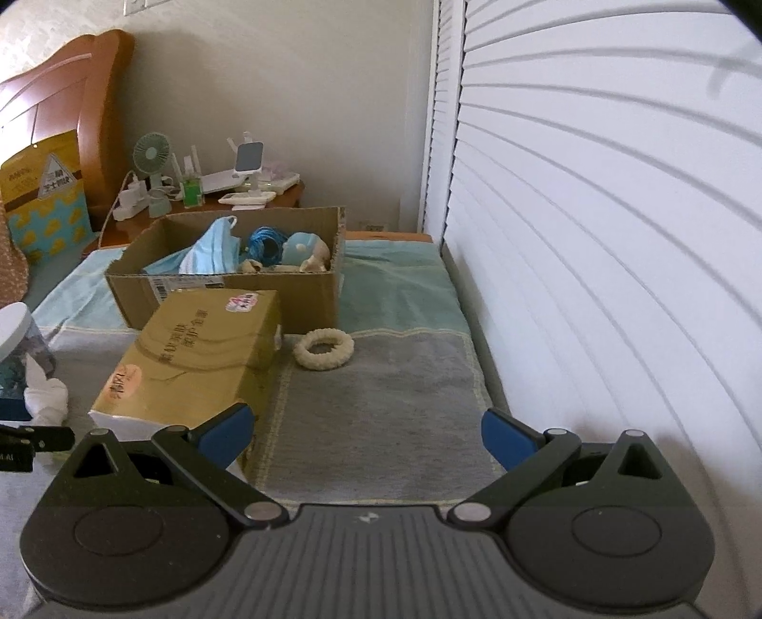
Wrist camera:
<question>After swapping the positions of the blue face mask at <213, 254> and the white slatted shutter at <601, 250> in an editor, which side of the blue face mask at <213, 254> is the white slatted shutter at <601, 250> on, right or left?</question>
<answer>Left</answer>
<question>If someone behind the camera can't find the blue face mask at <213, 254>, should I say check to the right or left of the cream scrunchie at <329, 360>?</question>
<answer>Left</answer>
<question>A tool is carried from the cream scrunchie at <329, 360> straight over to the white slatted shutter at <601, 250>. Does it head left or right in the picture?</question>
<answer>Right</answer>
